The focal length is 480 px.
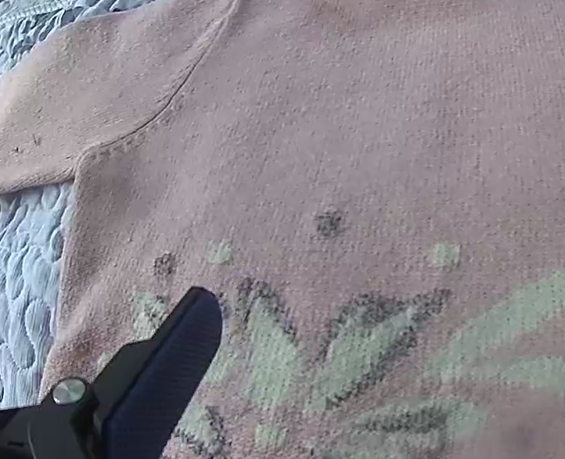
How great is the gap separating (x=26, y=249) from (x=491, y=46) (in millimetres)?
319

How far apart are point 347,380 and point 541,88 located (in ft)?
0.572

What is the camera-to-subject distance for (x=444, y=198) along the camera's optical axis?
0.210 m

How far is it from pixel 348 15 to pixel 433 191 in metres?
0.150

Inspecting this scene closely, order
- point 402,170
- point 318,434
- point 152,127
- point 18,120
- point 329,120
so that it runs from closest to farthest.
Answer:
point 318,434 < point 402,170 < point 329,120 < point 152,127 < point 18,120

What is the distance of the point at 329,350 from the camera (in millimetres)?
194

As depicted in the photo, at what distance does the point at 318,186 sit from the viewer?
23.6cm

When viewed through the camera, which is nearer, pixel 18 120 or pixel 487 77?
pixel 487 77

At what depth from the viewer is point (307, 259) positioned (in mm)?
218

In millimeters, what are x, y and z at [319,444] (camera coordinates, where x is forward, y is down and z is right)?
(175, 84, 10)

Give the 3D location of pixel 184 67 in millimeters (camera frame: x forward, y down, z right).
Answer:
(310, -105, -71)

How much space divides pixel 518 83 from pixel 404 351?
15.2 centimetres

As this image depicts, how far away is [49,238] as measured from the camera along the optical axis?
282mm

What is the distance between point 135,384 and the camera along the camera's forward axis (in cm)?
8.6

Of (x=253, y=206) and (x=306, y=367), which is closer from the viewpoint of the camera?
(x=306, y=367)

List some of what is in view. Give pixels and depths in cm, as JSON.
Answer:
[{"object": "pink knitted turtleneck sweater", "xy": [480, 147], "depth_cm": 21.5}]

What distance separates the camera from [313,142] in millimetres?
251

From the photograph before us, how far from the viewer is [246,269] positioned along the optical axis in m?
0.225
